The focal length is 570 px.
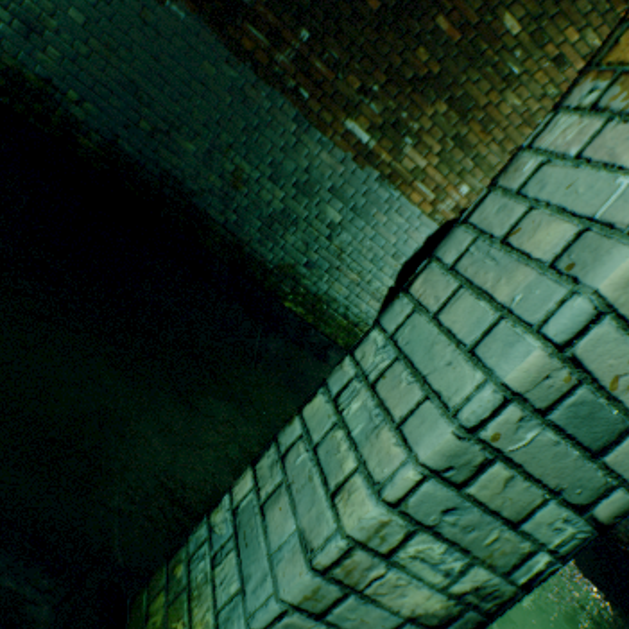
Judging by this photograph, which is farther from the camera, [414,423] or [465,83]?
[465,83]

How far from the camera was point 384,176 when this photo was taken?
5.94 m

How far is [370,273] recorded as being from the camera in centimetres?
634

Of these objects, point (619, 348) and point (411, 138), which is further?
point (411, 138)

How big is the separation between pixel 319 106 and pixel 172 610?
5.01 metres

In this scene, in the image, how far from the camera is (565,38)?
528cm

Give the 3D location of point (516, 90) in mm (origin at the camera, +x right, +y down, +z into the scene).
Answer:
(1813, -2030, 5650)

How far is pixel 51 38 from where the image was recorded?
4.84m

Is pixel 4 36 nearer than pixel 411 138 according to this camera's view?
Yes

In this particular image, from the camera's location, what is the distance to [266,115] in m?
5.47

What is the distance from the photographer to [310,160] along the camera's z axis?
5.72 metres

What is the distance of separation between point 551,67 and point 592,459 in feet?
17.4

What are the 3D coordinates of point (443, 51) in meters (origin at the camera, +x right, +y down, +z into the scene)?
(1.11, -2.33, 5.45)

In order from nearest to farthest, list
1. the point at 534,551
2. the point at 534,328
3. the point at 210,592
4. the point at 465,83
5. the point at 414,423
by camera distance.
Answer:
the point at 534,328 < the point at 414,423 < the point at 534,551 < the point at 210,592 < the point at 465,83

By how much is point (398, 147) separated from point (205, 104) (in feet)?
6.27

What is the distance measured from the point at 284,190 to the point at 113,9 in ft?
7.01

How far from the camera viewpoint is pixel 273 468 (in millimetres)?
1301

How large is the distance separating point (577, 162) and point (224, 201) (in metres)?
4.88

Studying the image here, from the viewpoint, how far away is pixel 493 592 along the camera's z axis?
3.70 ft

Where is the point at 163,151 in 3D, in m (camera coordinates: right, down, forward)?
(-1.44, -1.52, 5.39)

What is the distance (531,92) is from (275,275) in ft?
9.57

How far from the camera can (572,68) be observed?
546 centimetres

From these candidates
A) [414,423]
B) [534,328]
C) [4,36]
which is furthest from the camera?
[4,36]
